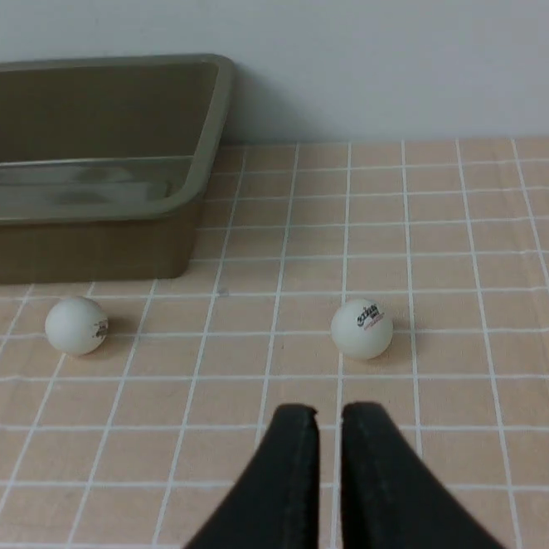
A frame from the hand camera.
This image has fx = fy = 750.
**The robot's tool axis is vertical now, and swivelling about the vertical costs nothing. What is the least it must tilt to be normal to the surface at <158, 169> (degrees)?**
About 0°.

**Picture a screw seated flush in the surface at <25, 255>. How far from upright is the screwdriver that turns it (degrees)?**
About 74°.

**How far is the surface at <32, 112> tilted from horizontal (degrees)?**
About 85°.

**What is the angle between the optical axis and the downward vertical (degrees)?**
About 48°.

